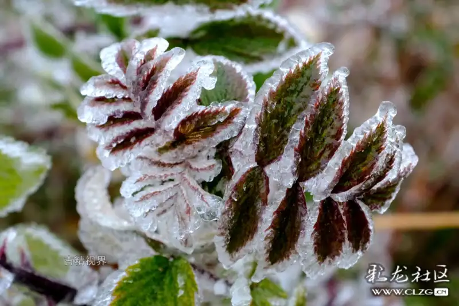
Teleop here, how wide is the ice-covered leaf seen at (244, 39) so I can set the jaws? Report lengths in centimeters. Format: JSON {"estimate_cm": 1.8}
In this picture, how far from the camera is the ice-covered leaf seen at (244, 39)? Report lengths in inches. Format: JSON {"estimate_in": 8.4}
